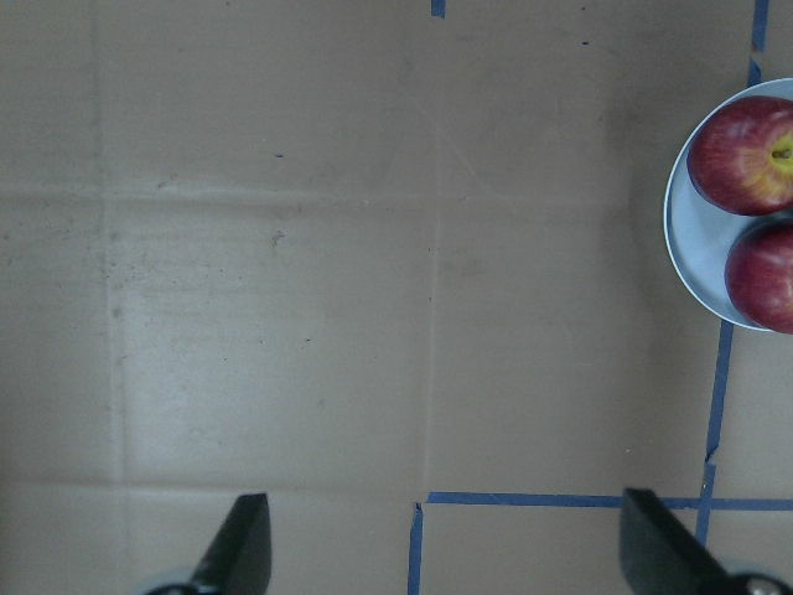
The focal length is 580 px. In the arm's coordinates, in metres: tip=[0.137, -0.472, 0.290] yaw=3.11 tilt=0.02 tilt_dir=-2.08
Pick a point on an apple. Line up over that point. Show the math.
Apple: pixel (741, 148)
Where the gripper would land: (413, 343)
Gap right in the image ~ 0.205 m
Gap up in the image ~ 0.132 m
Image right, in the arm's axes = (cos(yaw), sin(yaw)) = (cos(3.11), sin(3.11)) = (-1.000, 0.032)
Image up, in the arm's axes = (-sin(yaw), cos(yaw)) = (-0.032, -1.000)
Move = gap right * image right + gap up * image up = 0.205 * (-1.000, 0.032) + 0.132 * (-0.032, -1.000) = (-0.209, -0.125) m
Goal = tip + move = (0.137, -0.472) + (-0.209, -0.125) = (-0.072, -0.597) m
Length of the move = sqrt((-0.209)**2 + (-0.125)**2) = 0.244 m
Lined up before moving (within 0.02 m)? 0.244 >= 0.02, so no
